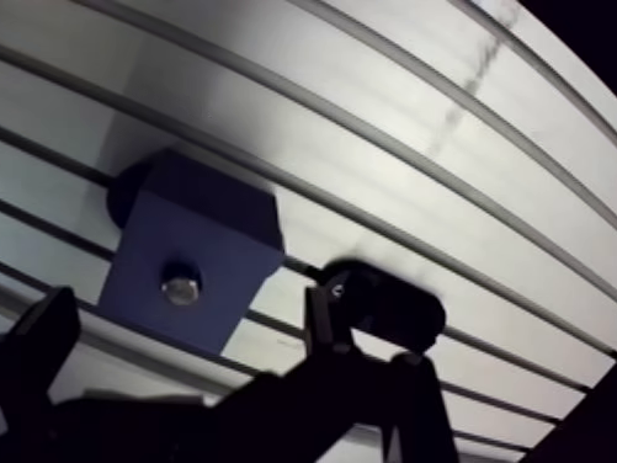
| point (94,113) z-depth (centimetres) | 25.4 |
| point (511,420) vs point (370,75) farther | point (511,420) |
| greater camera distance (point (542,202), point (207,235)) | point (542,202) |
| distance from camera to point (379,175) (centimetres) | 29.2 |
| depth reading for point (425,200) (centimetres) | 30.3 |
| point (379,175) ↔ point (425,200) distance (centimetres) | 3.7 |
